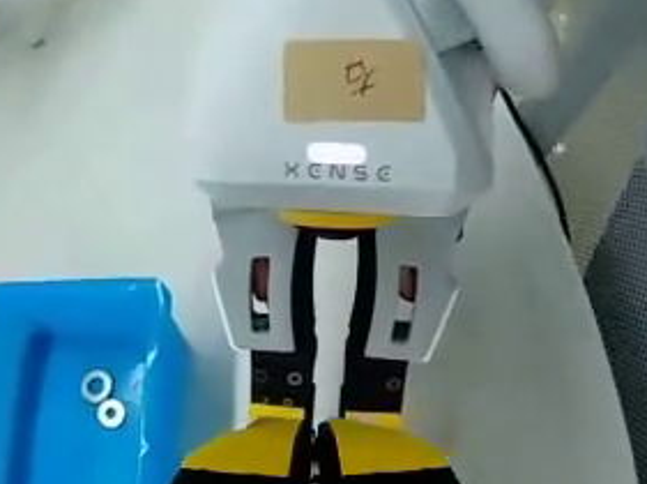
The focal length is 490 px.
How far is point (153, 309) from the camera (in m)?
0.233
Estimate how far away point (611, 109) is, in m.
0.304
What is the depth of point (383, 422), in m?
0.162
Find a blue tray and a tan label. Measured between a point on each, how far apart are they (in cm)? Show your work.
Blue tray: at (33, 475), depth ~ 20.4 cm
Tan label: at (339, 81), depth ~ 8.5 cm
Difference across the image ~ 23.4 cm
Depth difference = 20.4 - 8.5 = 11.9 cm
Straight-line distance = sqrt(difference across the image**2 + depth difference**2) = sqrt(23.4**2 + 11.9**2) = 26.3 cm
